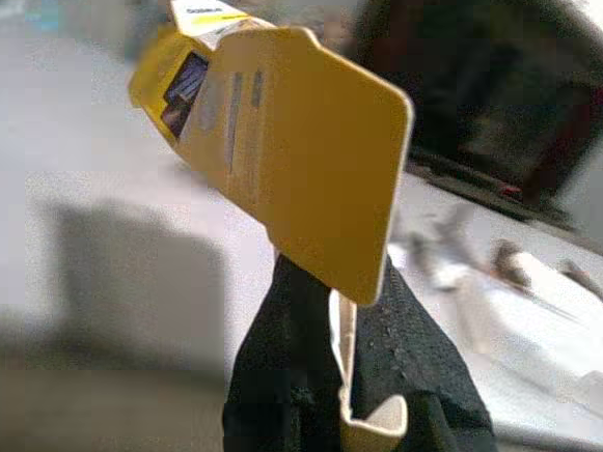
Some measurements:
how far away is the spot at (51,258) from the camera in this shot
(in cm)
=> Roughly 18.5 cm
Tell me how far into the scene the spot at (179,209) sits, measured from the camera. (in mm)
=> Roughly 282 mm
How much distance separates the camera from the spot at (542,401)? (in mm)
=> Roughly 273 mm
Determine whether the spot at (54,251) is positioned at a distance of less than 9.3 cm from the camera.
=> No
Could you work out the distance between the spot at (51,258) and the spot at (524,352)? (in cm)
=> Roughly 27.9 cm
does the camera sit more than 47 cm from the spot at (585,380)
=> No
